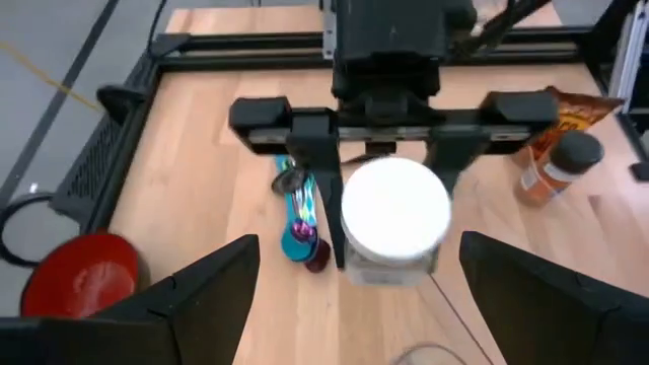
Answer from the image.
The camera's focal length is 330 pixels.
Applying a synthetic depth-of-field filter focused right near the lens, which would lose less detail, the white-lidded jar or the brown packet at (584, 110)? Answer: The white-lidded jar.
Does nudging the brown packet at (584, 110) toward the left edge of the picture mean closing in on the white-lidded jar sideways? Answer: Yes.
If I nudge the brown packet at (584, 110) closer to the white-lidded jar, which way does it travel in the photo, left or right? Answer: Left.
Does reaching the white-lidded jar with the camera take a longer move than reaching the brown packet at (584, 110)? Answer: No.
